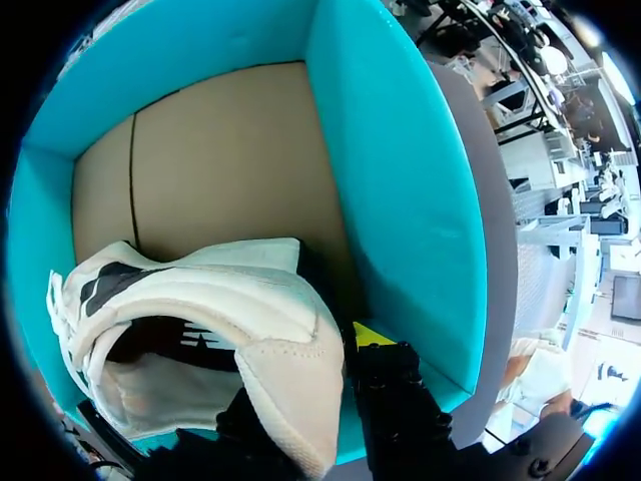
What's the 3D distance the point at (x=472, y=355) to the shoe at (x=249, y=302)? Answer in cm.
9.6 cm
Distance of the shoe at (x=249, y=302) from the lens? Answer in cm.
6.5 cm
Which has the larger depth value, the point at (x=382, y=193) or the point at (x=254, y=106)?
the point at (x=254, y=106)
